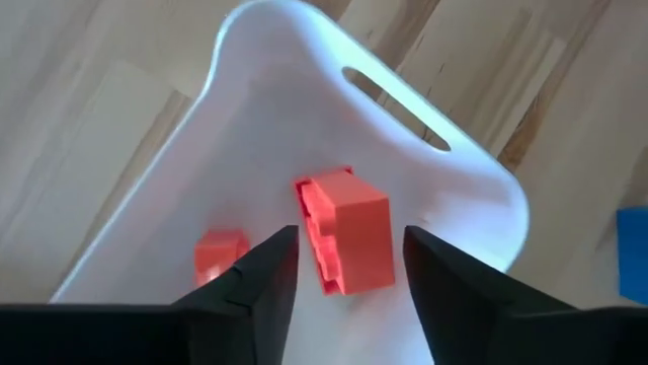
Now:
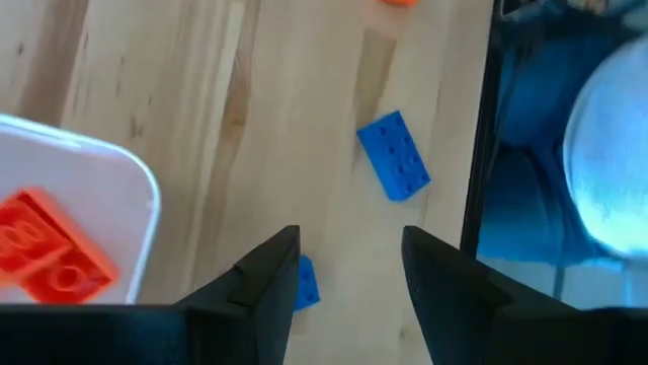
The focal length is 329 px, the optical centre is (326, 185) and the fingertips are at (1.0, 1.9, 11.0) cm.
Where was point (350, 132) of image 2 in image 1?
[610, 210]
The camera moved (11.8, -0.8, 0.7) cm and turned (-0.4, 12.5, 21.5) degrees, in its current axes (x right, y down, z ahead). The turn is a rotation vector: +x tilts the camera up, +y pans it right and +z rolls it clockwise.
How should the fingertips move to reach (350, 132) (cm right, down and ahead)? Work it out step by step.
Same point in image 1: (610, 210)
Lens distortion: small
Corrected for the turn = (610, 210) rotated by (0.4, -12.5, -21.5) degrees = (495, 125)
Parallax in x = 495 − 350 = 145 px
Pixels from centre = 495 − 326 = 169 px
Depth = (focal length × move right − pixels from centre × move ahead) ÷ parallax = (329 × 11.8 − 169 × 0.7) ÷ 145 = (3882.2 − 118.3) ÷ 145 = 3763.9 ÷ 145 = 26.0 cm
Right of the camera = (x − centre x) × depth ÷ focal length = (350 − 326) × 26.0 ÷ 329 = 1.9 cm
Down from the camera = (y − centre y) × depth ÷ focal length = (132 − 185) × 26.0 ÷ 329 = -4.2 cm
Offset = (right, down, depth) − fingertips = (1.9, -4.2, 26.0) − (1.0, 1.9, 11.0) = (0.9, -6.1, 15.0) cm
Would the fingertips close on that exact spot? no
